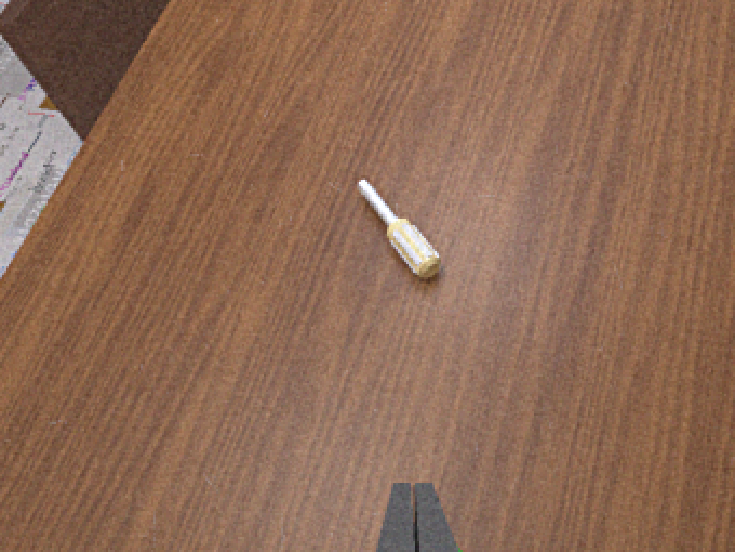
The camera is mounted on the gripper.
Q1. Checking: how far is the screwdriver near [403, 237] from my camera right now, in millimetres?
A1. Its depth is about 505 millimetres.

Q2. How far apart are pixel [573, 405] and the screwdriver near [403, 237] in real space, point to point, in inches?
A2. About 6.8 inches.

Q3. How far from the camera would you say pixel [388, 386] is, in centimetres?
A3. I'd estimate 46.2 centimetres.

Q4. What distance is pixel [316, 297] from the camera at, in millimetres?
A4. 514 millimetres.

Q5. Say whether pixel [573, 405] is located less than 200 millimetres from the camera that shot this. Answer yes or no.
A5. no

